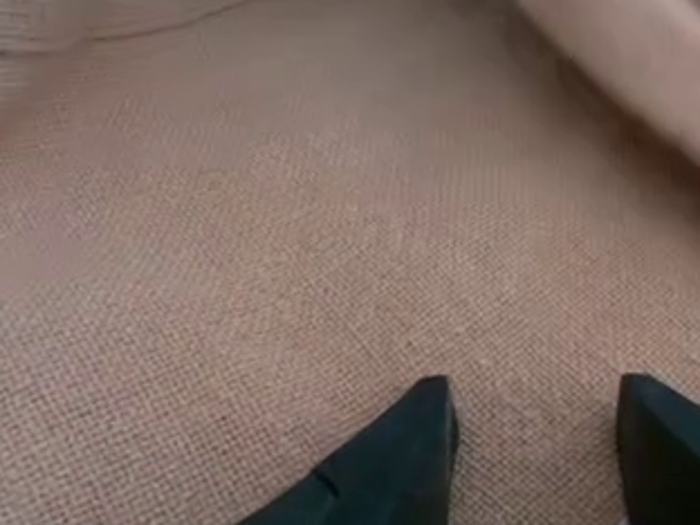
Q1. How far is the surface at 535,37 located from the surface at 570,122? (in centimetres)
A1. 2.5 cm

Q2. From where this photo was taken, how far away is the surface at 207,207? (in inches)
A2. 5.1 in

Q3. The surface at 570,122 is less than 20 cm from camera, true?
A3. yes

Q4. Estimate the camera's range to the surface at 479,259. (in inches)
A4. 4.8 in

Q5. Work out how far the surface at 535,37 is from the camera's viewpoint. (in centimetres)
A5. 15.2 cm

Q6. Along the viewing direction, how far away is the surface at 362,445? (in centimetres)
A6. 7.9 cm

